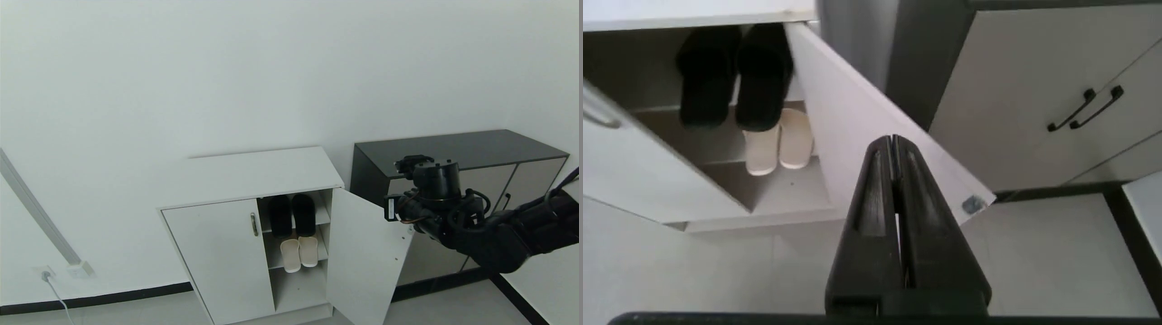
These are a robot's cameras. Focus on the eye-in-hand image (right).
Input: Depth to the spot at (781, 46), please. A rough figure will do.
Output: Around 51cm.
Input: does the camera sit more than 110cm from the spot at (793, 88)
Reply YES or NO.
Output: NO.
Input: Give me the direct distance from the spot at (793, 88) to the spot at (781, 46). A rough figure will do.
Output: Around 8cm.
